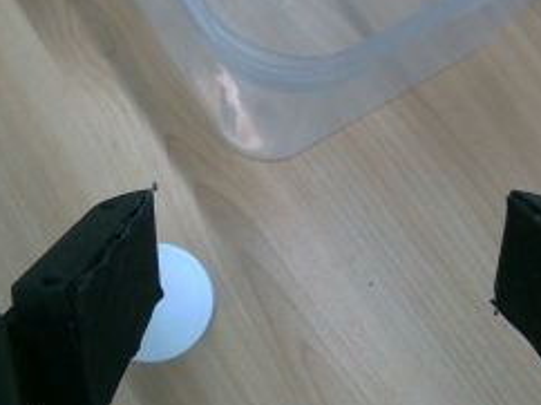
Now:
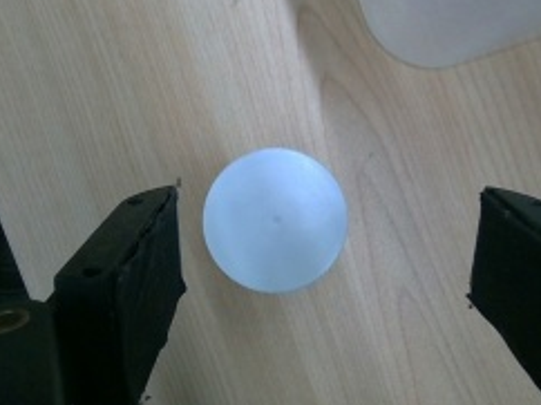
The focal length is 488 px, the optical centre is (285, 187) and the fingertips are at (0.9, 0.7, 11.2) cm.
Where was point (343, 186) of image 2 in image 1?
[228, 268]
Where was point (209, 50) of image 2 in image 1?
[99, 185]
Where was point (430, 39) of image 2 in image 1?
[272, 135]
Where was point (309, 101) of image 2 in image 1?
[189, 207]
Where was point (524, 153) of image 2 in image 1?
[374, 207]
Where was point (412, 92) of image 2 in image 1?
[271, 181]
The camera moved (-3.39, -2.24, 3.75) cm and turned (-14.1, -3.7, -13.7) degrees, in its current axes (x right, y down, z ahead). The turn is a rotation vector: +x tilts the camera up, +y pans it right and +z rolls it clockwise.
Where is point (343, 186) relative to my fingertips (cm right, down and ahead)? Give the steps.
Match in image 1: (228, 268)
Lens distortion: small
Without the rotation = (228, 268) rotated by (14.1, 3.7, 13.7) degrees = (257, 136)
Disparity in x = 257 - 343 = -86 px
Pixels from centre = 257 - 285 = -28 px
Depth = (focal length · move right - pixels from centre · move ahead) / disparity = (488 · (-3.39) - (-28) · 3.75) / (-86) = (-1654.32 - (-105)) / (-86) = -1549.32 / (-86) = 18.0 cm
Right of the camera = (x - centre x) · depth / focal length = (343 - 285) · 18.0 / 488 = 2.1 cm
Down from the camera = (y - centre y) · depth / focal length = (186 - 187) · 18.0 / 488 = 0.0 cm
From the fingertips = (right, down, depth) - fingertips = (2.1, 0.0, 18.0) - (0.9, 0.7, 11.2) = (1.2, -0.7, 6.8) cm
Between the fingers? no
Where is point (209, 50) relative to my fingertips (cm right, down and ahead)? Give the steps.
Match in image 1: (99, 185)
Lens distortion: small
Without the rotation = (99, 185) rotated by (14.1, 3.7, 13.7) degrees = (147, 23)
Disparity in x = 147 - 209 = -62 px
Pixels from centre = 147 - 285 = -138 px
Depth = (focal length · move right - pixels from centre · move ahead) / disparity = (488 · (-3.39) - (-138) · 3.75) / (-62) = (-1654.32 - (-517.5)) / (-62) = -1136.82 / (-62) = 18.3 cm
Right of the camera = (x - centre x) · depth / focal length = (209 - 285) · 18.3 / 488 = -2.9 cm
Down from the camera = (y - centre y) · depth / focal length = (50 - 187) · 18.3 / 488 = -5.1 cm
From the fingertips = (right, down, depth) - fingertips = (-2.9, -5.1, 18.3) - (0.9, 0.7, 11.2) = (-3.8, -5.8, 7.1) cm
Between the fingers? no
